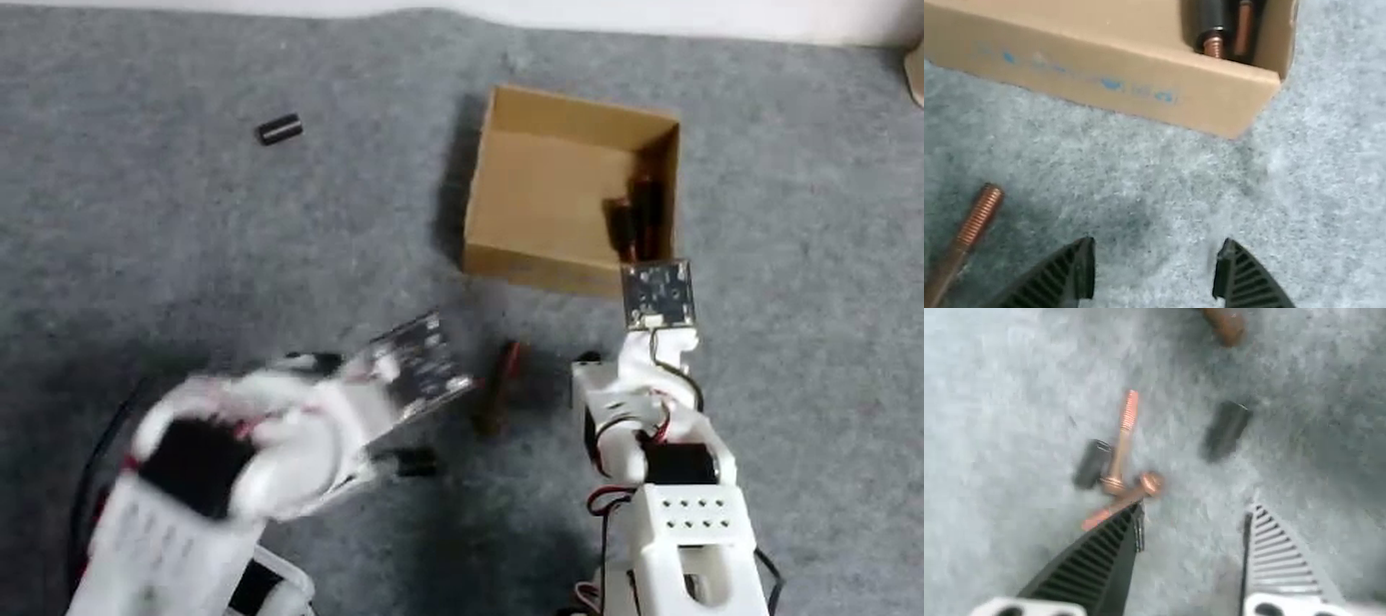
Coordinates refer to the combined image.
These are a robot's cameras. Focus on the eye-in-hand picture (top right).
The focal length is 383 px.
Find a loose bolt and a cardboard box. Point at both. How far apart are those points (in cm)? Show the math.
Loose bolt: pixel (947, 264), depth ≈ 15.4 cm
Cardboard box: pixel (1096, 57), depth ≈ 14.5 cm
Difference across the image ≈ 10.0 cm
Depth difference = 15.4 - 14.5 = 0.9 cm
Total distance = √(difference across the image² + depth difference²) = √(10.0² + 0.9²) = 10.0 cm
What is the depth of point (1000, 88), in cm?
18.5
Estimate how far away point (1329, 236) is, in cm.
16.7
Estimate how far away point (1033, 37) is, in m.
0.143
